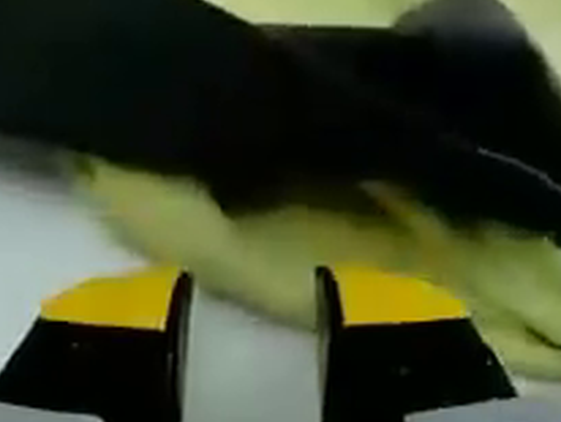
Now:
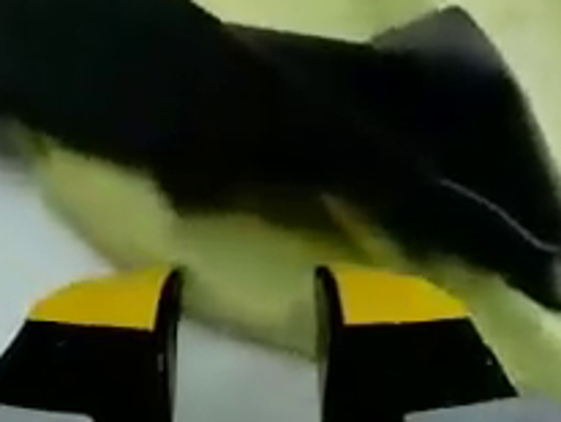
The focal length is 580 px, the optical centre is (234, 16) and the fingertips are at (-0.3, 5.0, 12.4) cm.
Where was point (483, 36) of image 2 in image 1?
[500, 7]
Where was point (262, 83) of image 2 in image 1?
[281, 84]
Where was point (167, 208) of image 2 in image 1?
[216, 211]
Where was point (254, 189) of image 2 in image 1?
[299, 182]
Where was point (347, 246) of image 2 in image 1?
[392, 227]
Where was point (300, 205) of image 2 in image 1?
[343, 194]
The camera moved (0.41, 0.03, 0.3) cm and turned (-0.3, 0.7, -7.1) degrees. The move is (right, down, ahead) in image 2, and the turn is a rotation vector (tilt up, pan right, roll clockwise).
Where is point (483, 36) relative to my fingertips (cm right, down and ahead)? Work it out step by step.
Match in image 1: (500, 7)
Lens distortion: too large to triangulate
Estimated depth ≈ 14.1 cm
Right of the camera ≈ 6.5 cm
Down from the camera ≈ 0.5 cm
Offset = (right, down, depth) - fingertips = (6.5, 0.5, 14.1) - (-0.3, 5.0, 12.4) = (6.8, -4.5, 1.7) cm
If I closed now, would that point be between the fingertips? no
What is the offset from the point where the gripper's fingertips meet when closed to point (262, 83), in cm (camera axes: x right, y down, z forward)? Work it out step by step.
Match in image 1: (281, 84)
Lens distortion: small
Without the rotation = (281, 84) rotated by (0.3, -0.7, 7.1) degrees = (265, 86)
Disparity in x = 265 - 262 = 3 px, too small to triangulate
Estimated depth ≈ 13.0 cm
Right of the camera = (x - centre x) * depth / focal length = (262 - 234) * 13.0 / 580 = 0.6 cm
Down from the camera = (y - centre y) * depth / focal length = (83 - 16) * 13.0 / 580 = 1.5 cm
Offset = (right, down, depth) - fingertips = (0.6, 1.5, 13.0) - (-0.3, 5.0, 12.4) = (0.9, -3.5, 0.6) cm
If I closed now, would that point be between the fingertips? no
